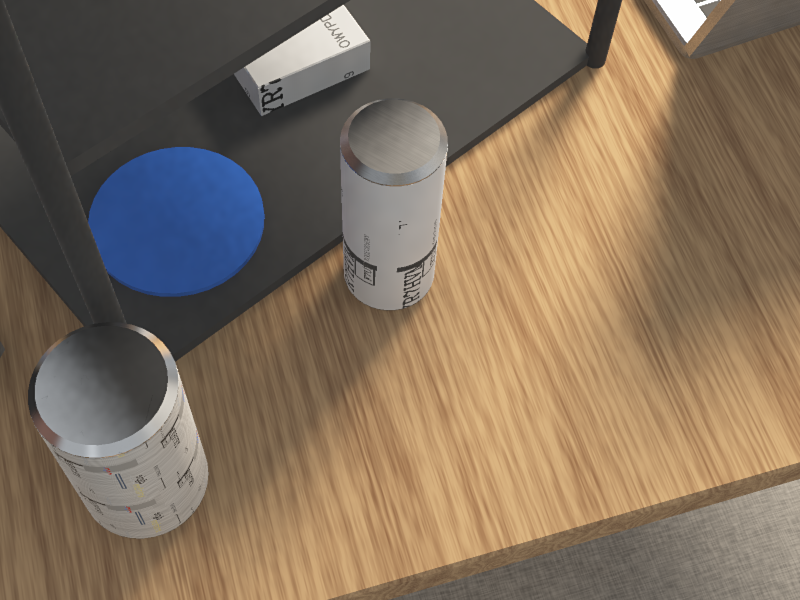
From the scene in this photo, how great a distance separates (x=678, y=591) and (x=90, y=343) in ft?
3.728

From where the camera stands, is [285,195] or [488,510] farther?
[285,195]

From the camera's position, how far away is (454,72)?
0.748m

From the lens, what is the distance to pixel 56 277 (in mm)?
666

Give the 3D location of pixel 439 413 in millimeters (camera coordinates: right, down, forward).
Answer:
(22, 63, 641)

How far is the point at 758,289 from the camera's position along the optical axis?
685 mm

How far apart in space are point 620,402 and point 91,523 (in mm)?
293

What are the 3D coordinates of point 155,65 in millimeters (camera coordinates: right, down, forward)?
(-104, -99, 492)

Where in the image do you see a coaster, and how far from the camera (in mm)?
[177, 221], 682 mm

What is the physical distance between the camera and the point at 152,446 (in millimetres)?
511

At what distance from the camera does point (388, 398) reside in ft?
2.114

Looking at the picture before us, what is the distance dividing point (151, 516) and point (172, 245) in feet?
0.564

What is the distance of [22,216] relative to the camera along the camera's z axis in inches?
26.99

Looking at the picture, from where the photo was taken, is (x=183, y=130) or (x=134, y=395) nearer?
(x=134, y=395)

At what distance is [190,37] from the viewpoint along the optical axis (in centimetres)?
50.0

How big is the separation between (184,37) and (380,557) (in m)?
0.279

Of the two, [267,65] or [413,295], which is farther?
[267,65]

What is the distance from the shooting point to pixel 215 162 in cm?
70.3
